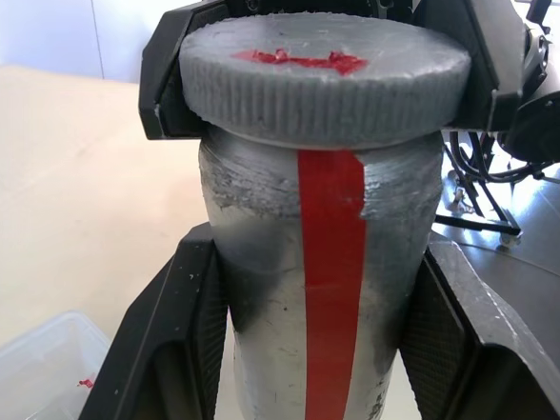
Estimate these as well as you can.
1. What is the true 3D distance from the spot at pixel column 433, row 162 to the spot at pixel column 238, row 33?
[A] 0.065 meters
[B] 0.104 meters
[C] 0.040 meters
C
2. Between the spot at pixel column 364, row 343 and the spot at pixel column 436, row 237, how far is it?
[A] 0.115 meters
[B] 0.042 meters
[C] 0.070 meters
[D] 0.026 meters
D
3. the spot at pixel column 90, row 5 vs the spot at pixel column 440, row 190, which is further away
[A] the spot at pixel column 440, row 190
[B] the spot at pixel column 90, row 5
B
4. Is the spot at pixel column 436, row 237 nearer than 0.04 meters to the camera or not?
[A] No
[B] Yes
A
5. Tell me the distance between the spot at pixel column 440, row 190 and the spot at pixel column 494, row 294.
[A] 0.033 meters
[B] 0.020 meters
B
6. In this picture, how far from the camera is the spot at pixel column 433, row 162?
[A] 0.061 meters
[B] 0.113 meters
A
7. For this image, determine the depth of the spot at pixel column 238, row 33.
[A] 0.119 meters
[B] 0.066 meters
B
